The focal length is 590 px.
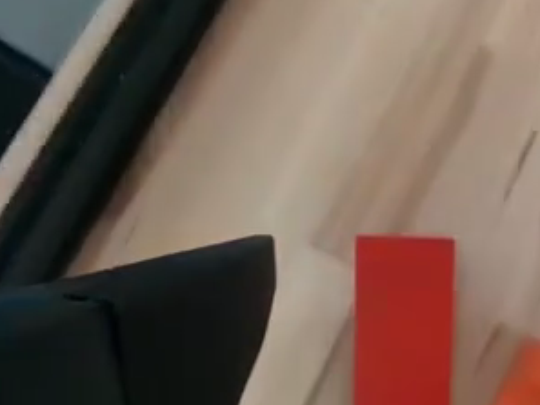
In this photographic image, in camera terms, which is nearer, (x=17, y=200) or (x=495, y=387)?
(x=495, y=387)

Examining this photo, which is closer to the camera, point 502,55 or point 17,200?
point 502,55

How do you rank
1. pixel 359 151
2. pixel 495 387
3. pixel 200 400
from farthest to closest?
pixel 359 151, pixel 495 387, pixel 200 400

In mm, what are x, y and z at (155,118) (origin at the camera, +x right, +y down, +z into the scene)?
(-40, -30, 223)

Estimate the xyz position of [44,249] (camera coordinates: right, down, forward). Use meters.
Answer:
(-0.071, 0.015, 0.211)

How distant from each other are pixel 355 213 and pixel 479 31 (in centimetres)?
7.8

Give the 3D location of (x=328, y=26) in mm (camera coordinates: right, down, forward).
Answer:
(21, -64, 212)

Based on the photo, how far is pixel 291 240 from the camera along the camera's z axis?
20.2cm

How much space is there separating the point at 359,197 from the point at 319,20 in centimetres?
6.8

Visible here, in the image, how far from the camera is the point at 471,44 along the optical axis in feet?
0.642

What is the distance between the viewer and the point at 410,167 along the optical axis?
195 mm

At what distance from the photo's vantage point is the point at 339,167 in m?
0.202

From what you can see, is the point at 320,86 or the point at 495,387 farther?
the point at 320,86

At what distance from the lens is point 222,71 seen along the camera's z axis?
0.220 m

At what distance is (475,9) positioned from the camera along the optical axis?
0.648ft

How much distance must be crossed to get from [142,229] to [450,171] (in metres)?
0.108

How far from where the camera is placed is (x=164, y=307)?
80 millimetres

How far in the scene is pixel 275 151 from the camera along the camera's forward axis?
0.209 m

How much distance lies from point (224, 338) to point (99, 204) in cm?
14.3

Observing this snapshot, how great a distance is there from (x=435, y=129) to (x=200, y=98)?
3.36 inches

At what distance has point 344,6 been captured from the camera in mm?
211

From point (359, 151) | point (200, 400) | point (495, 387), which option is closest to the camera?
point (200, 400)

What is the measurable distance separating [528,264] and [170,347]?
0.140 meters
